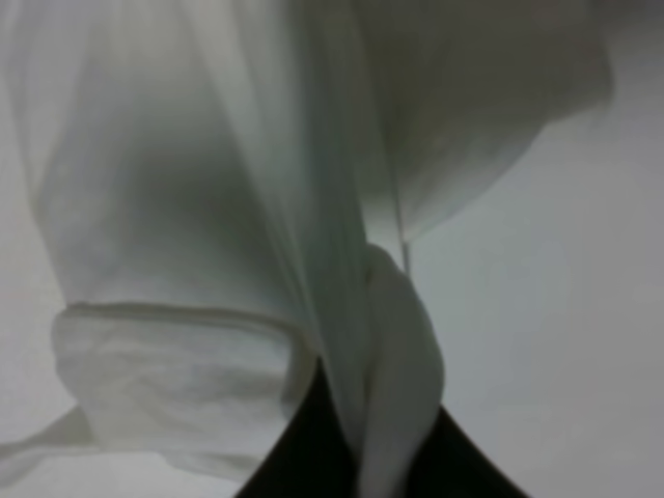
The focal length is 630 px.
lens-to-surface at (488, 446) distance (centimeters): 26.5
sensor-to-surface at (293, 436) distance (centimeters): 9.3
3D distance between the surface at (488, 446) and the surface at (515, 472) (centimeters): 1.8
the surface at (325, 389) depth value (centimeters): 10.6
3D dist the surface at (320, 402) to the surface at (533, 458) (centimeters): 19.9
the surface at (320, 402) camera depth (centimeters): 10.2
